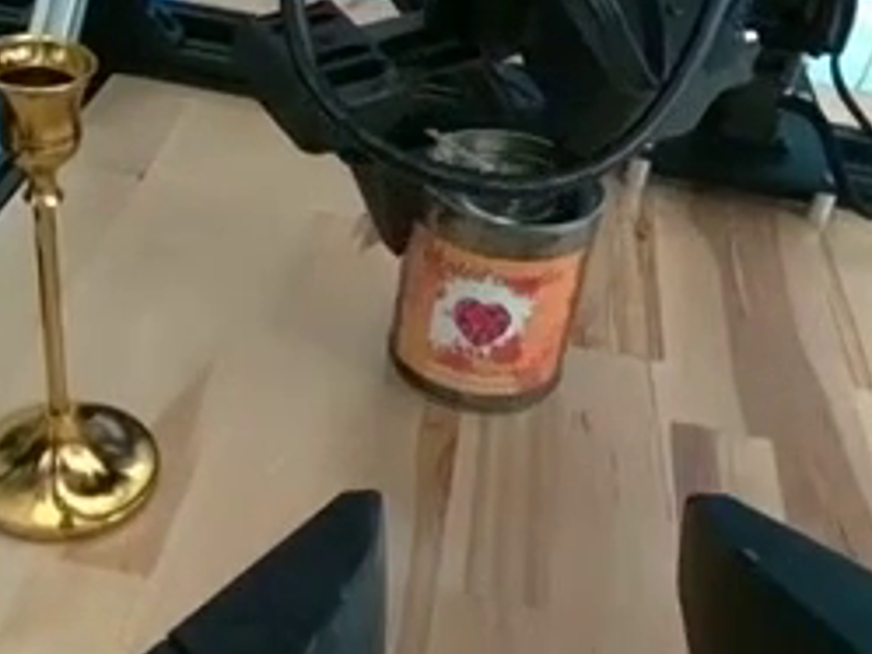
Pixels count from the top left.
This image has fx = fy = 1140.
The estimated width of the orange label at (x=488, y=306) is 6.8 cm.
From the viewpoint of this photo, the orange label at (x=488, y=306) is 43.9 cm away.
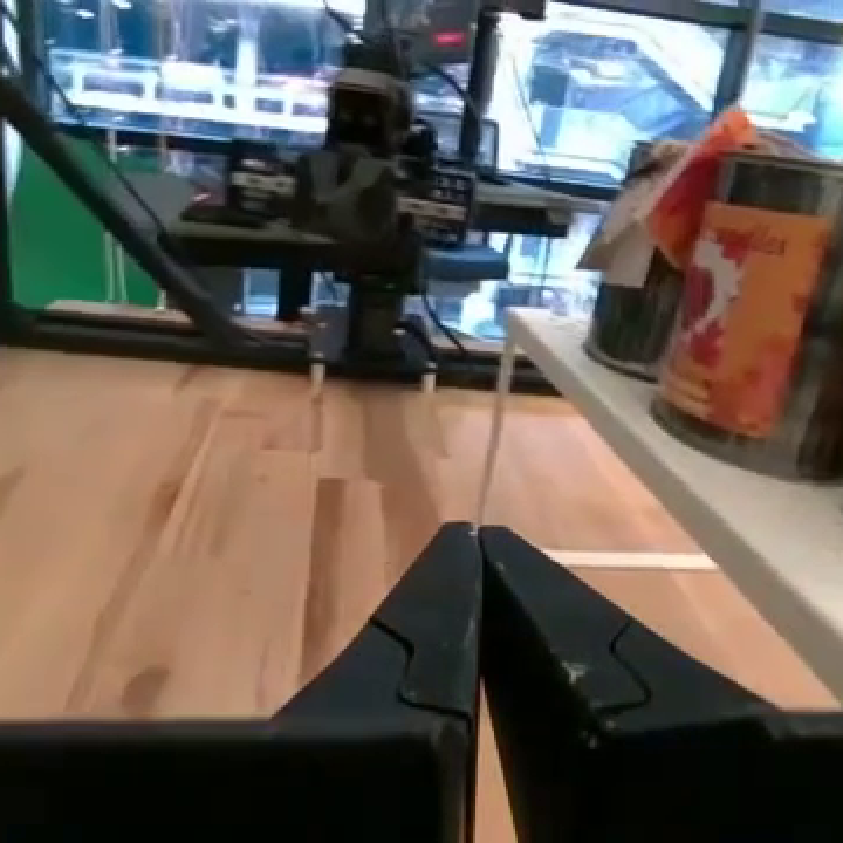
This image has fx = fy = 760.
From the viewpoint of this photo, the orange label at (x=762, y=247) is 22.1 cm away.
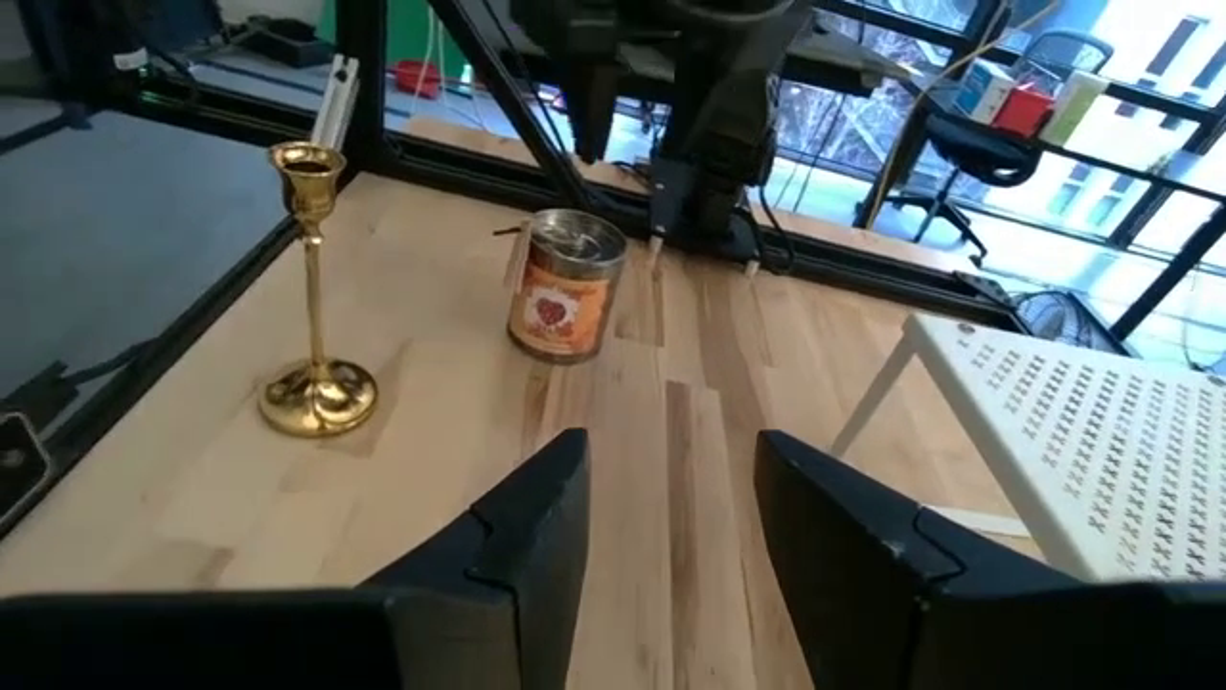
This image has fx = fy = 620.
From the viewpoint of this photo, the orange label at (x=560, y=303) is 43.8 cm away.
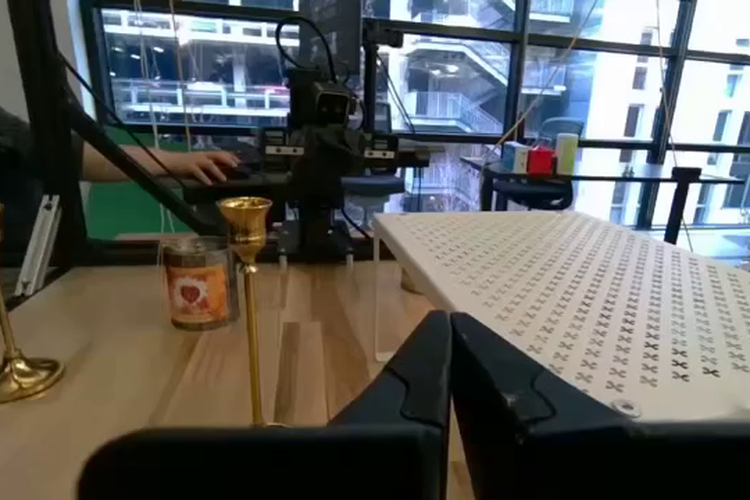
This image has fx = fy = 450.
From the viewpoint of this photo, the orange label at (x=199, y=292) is 49.6 cm away.
